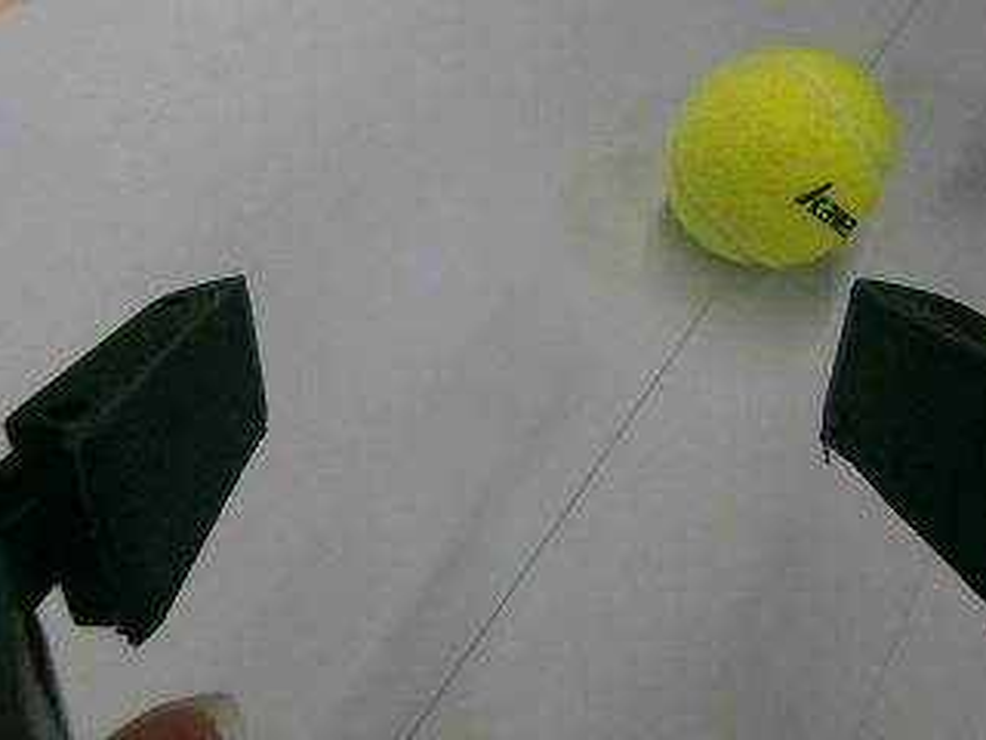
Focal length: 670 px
**Question:** The ball near [781, 152] width in mm? Return JSON.
**Answer:** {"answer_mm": 61}

